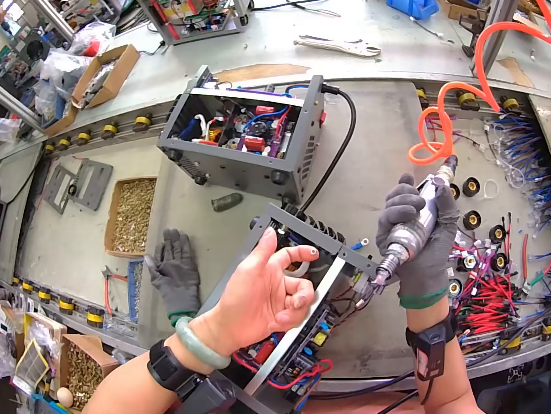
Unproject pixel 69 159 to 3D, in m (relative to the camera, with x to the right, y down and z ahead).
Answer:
(-0.787, -0.179, 0.817)

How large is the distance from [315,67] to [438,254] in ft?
1.67

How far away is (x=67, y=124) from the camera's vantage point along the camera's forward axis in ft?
2.55

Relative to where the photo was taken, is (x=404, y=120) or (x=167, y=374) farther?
(x=404, y=120)

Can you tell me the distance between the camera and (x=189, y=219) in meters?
0.54

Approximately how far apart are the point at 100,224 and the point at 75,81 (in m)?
0.56

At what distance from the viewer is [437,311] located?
0.862 feet

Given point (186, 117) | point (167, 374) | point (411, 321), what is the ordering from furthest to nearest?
point (186, 117), point (411, 321), point (167, 374)

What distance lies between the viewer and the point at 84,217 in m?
0.71

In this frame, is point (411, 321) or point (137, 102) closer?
point (411, 321)

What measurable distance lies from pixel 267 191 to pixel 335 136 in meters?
0.18

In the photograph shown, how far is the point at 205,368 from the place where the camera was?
0.23 metres

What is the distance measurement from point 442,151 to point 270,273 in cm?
31.5

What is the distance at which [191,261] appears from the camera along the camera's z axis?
1.635ft

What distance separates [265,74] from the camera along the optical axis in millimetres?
608

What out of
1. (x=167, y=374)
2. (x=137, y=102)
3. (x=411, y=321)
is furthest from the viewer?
(x=137, y=102)

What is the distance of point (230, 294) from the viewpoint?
0.25 m

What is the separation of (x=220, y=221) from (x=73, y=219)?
59.5 cm

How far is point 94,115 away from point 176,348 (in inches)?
34.01

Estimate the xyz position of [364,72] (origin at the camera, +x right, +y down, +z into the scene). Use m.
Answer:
(0.209, -0.311, 0.561)

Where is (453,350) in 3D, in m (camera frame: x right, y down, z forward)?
(0.220, 0.179, 0.251)

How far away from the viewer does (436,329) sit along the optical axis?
23.5 cm

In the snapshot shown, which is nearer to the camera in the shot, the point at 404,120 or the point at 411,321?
the point at 411,321
